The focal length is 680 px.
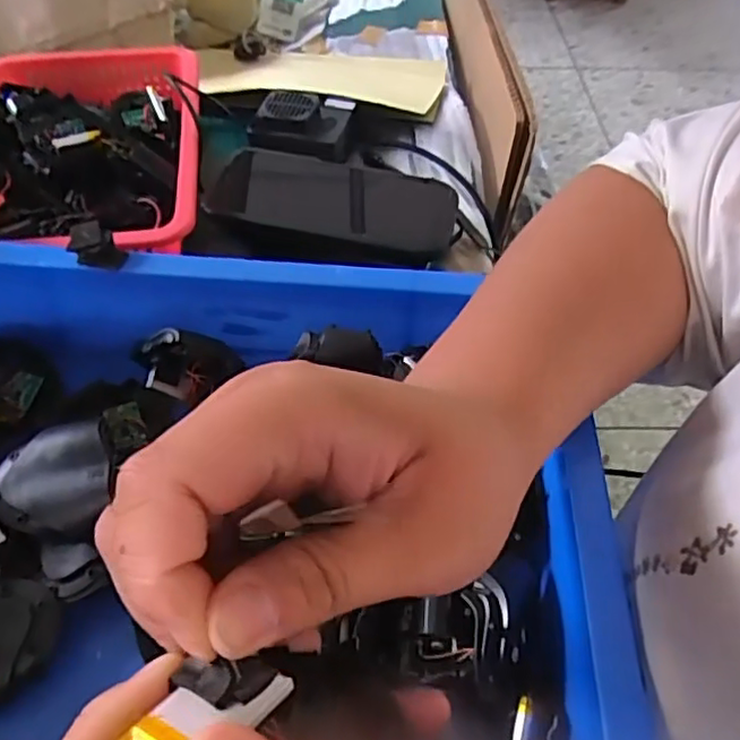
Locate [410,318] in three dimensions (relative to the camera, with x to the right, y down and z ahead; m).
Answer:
(0.023, -0.029, 0.391)

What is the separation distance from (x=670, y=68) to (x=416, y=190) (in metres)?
2.331

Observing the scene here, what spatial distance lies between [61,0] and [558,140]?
1.648 m

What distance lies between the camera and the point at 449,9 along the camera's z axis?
75.6 centimetres

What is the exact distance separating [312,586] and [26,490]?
0.229 metres

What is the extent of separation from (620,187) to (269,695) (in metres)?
0.263

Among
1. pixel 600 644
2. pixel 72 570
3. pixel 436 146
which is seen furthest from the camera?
pixel 436 146

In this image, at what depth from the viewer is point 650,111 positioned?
7.239 feet

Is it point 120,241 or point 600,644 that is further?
point 120,241

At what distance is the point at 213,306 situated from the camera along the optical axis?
0.391 meters

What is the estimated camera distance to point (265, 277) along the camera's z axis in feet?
1.229

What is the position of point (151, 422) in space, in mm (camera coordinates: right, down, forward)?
(-121, 30, 377)

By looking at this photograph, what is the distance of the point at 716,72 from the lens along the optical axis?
7.802 ft

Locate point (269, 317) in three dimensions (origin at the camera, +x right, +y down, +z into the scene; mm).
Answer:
(-58, -30, 396)

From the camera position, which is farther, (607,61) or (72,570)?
(607,61)

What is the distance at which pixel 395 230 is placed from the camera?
494 millimetres

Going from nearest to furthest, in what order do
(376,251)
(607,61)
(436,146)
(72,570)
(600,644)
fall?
(600,644), (72,570), (376,251), (436,146), (607,61)

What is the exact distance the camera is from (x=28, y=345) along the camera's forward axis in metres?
0.409

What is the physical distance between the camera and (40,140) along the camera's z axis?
468 mm

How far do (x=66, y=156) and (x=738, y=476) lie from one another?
0.453 m

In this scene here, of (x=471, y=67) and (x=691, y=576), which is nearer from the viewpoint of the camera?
(x=691, y=576)

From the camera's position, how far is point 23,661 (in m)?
0.292

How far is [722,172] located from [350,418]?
0.218m
